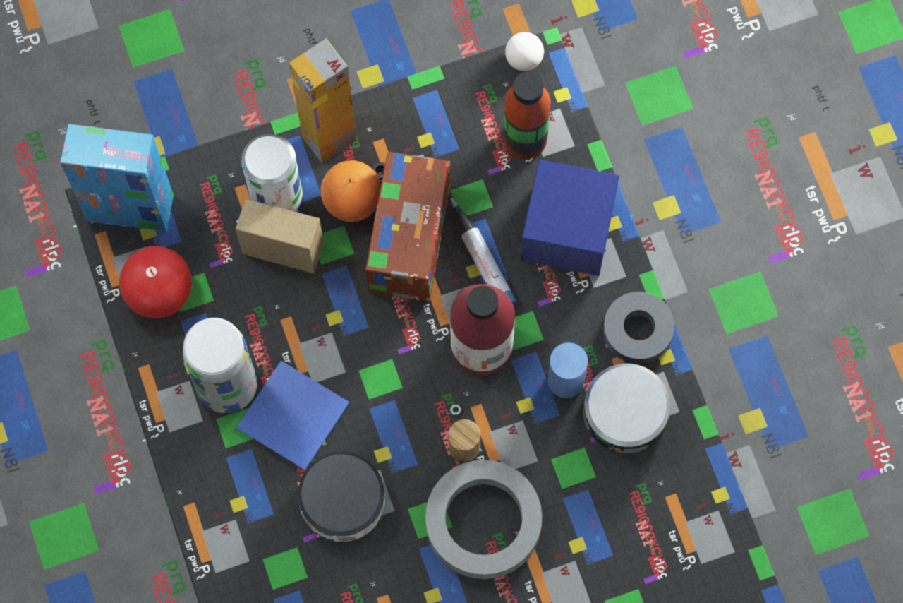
Has the can at <272, 173> got more than 3 metres of space between it and the camera? -> No.
How far is the cylinder at <464, 440> from where the picture was taken, in meters? Tell me briefly. -> The camera is separated from the cylinder at <464, 440> by 2.35 metres.
The box at <279, 236>: more than 5.8 metres from the lens or not? -> No.
What is the distance between the camera and the spot at pixel <73, 234>, in meters? Tell me briefly. -> The estimated depth of the spot at pixel <73, 234> from the camera is 3.33 metres.
